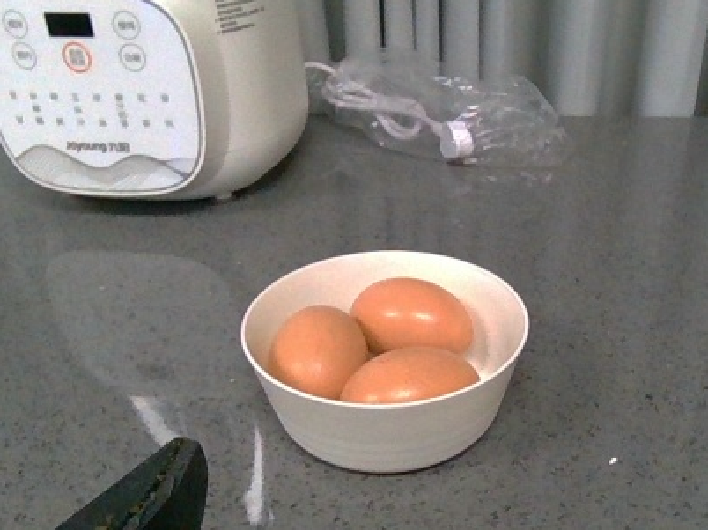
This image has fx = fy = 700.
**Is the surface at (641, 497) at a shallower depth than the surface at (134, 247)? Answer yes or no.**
Yes

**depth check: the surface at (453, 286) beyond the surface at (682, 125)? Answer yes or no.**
No

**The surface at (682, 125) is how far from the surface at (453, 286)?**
45.9 cm

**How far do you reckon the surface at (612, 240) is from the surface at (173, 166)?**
29.7 cm

